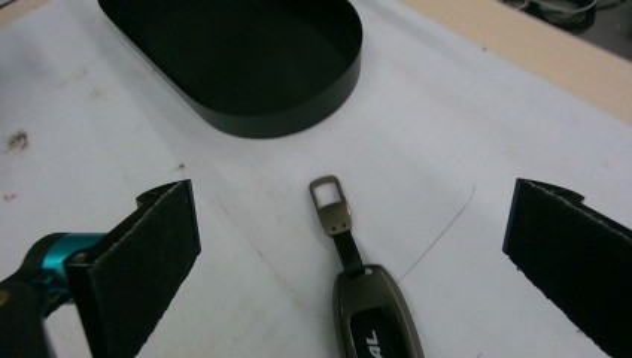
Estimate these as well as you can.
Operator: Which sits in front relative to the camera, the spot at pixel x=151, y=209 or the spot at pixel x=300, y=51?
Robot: The spot at pixel x=151, y=209.
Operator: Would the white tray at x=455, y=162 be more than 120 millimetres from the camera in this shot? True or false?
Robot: Not found.
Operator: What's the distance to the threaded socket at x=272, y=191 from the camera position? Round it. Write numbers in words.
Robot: Not in frame.
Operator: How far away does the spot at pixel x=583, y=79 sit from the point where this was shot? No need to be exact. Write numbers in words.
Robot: Two hundred sixty-four millimetres.
